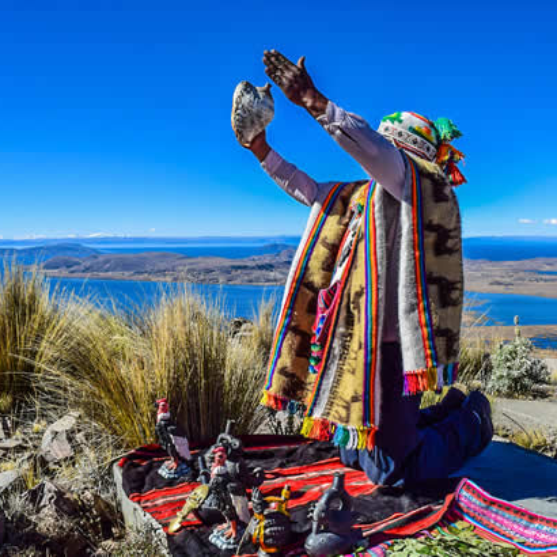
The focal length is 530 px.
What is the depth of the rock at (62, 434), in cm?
375.0
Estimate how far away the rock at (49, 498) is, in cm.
280.9
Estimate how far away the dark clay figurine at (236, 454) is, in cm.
229.9
